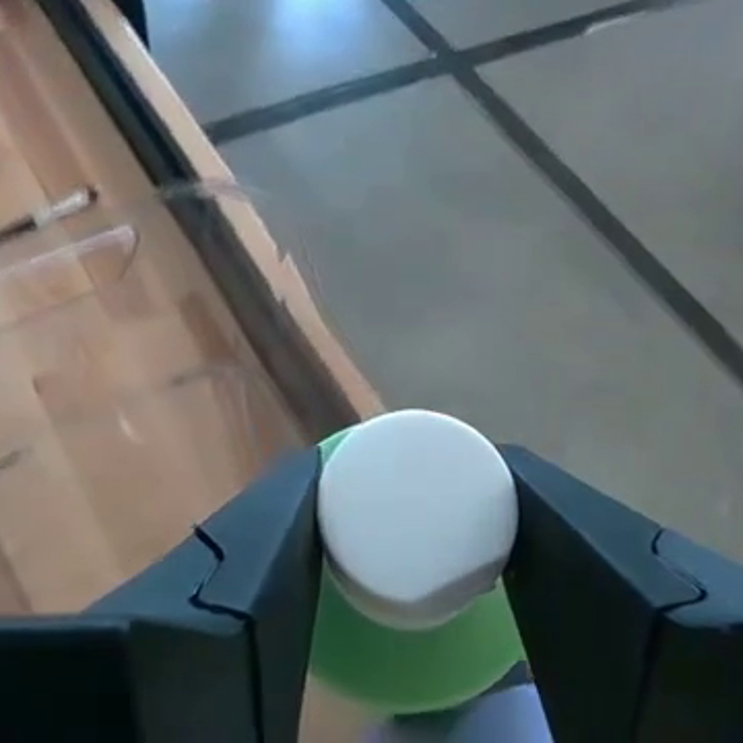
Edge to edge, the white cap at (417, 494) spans 1.0 inches.
